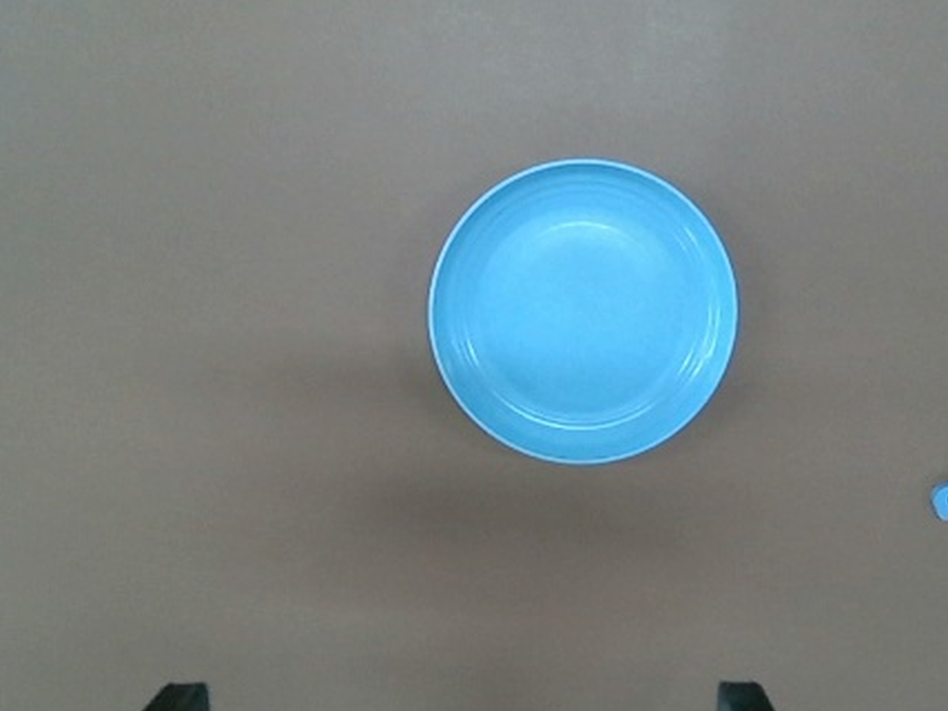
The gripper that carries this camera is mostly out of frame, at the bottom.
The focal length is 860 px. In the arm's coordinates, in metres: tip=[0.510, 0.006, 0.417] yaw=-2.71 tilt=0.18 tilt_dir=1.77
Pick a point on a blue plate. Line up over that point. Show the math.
Blue plate: pixel (585, 280)
Going straight down, the gripper lands at: (530, 306)
Gap right in the picture: about 0.036 m
Gap up in the picture: about 0.016 m
Picture right, in the arm's axes = (cos(yaw), sin(yaw)) = (cos(-2.71), sin(-2.71)) = (-0.908, -0.418)
Picture up, in the arm's axes = (-sin(yaw), cos(yaw)) = (0.418, -0.908)
Move = gap right * picture right + gap up * picture up = 0.036 * (-0.908, -0.418) + 0.016 * (0.418, -0.908) = (-0.026, -0.030) m
Target = tip + move = (0.510, 0.006) + (-0.026, -0.030) = (0.484, -0.024) m
Length of the move = sqrt((-0.026)^2 + (-0.030)^2) = 0.040 m
Already lined up (within 0.02 m)? 0.040 >= 0.02, so no
